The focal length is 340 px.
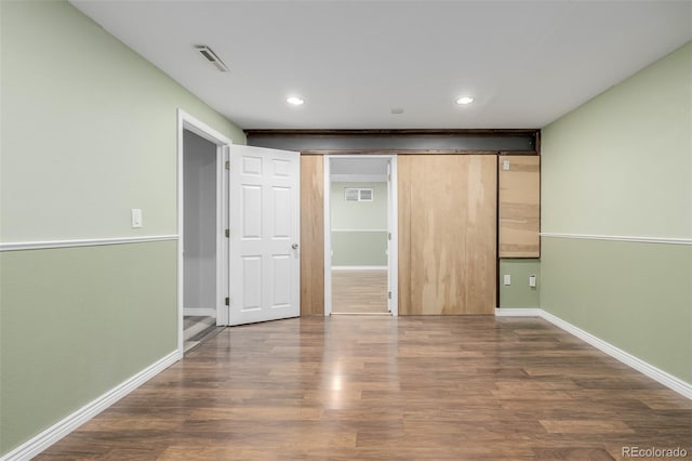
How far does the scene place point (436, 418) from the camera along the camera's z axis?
192 cm

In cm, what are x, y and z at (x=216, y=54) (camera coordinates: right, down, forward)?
(-89, -121, 232)

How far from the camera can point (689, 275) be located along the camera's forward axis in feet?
7.16

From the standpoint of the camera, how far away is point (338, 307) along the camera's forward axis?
459 centimetres

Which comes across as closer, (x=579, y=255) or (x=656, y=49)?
(x=656, y=49)

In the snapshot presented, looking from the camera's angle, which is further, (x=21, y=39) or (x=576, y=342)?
(x=576, y=342)

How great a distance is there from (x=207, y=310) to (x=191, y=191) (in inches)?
58.1

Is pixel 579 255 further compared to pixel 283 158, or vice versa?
pixel 283 158

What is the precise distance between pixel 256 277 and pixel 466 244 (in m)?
2.56

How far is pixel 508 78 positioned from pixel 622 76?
87cm

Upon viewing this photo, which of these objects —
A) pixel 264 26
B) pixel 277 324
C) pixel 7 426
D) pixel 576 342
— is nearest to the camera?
pixel 7 426

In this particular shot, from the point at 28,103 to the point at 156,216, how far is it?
3.48ft

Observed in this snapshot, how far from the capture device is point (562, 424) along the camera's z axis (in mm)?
1844

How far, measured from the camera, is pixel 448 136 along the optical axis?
13.6 ft

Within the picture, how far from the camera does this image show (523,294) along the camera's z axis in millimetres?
4145

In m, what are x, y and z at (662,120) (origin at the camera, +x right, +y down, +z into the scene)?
(2.25, -0.78, 2.39)

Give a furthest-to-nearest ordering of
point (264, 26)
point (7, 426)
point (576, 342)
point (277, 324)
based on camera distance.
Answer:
point (277, 324) > point (576, 342) > point (264, 26) > point (7, 426)

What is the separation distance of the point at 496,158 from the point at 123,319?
412cm

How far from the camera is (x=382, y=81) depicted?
2744 millimetres

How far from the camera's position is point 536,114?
356 cm

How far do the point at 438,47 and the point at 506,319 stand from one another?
314 cm

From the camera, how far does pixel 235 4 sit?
71.1 inches

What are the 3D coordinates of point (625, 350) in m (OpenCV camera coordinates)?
(2.26, 0.97, 2.71)
